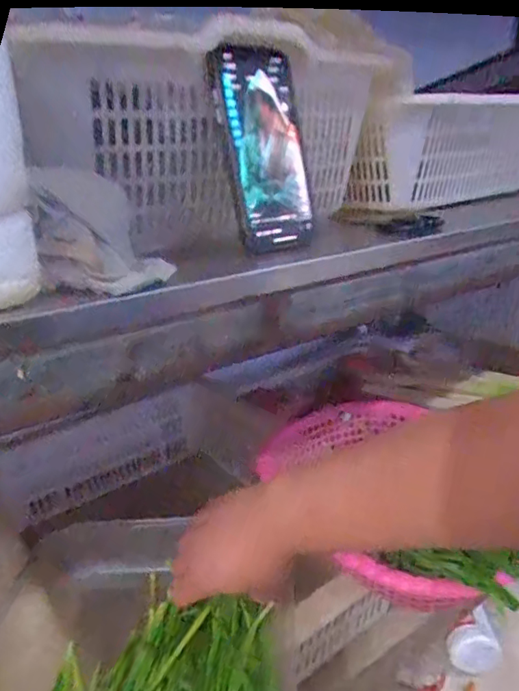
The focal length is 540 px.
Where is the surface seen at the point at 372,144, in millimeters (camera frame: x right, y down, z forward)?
(126, -224, 595)

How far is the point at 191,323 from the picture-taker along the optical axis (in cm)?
36.5

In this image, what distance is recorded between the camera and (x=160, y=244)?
44.1cm

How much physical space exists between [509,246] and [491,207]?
0.681 ft

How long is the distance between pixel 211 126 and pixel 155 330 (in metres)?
0.178

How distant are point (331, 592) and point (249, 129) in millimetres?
425

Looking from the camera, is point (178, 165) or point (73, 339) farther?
point (178, 165)

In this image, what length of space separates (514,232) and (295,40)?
32.1cm

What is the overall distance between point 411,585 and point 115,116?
0.434m

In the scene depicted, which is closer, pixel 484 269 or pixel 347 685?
pixel 484 269

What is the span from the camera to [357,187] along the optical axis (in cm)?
64.4

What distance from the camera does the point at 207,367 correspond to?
388 mm

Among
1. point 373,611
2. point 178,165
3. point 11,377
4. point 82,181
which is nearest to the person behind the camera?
point 11,377

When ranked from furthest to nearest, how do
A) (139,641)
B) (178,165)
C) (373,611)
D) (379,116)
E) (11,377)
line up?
(373,611)
(379,116)
(139,641)
(178,165)
(11,377)

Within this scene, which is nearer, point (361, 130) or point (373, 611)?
point (361, 130)

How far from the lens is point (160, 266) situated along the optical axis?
15.58 inches

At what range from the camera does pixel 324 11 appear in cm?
51.2

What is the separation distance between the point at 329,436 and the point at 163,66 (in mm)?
480

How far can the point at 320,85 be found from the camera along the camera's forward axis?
0.464m

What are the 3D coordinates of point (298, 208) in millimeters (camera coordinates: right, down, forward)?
(33, -117, 454)

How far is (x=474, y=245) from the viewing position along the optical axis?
551 millimetres

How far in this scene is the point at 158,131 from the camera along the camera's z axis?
0.406 meters

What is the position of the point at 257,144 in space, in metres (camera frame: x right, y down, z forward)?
(-0.001, -0.161, 0.426)
